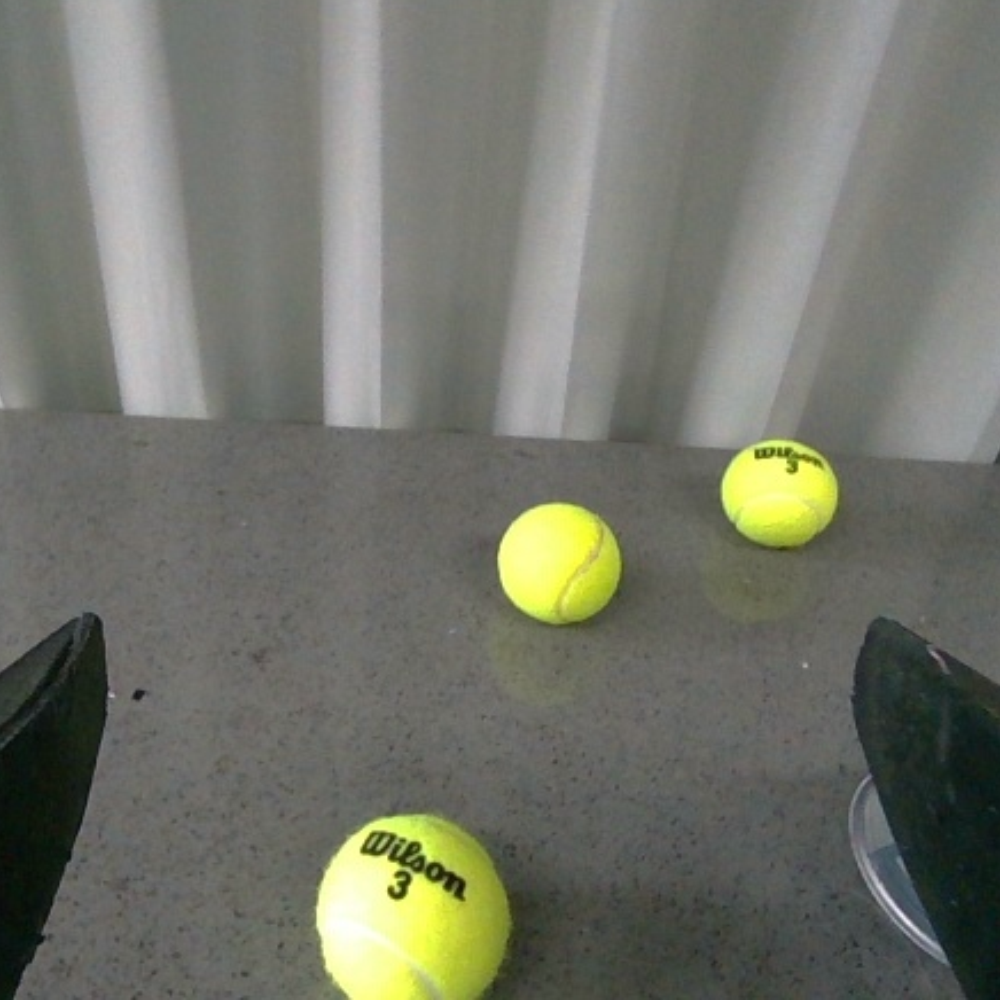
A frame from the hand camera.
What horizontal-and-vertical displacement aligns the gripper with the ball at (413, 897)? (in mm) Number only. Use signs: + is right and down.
(+0, +208)
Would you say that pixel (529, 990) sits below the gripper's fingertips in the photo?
yes
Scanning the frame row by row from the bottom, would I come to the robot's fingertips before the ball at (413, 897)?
no
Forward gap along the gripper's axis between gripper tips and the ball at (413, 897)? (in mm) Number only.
113
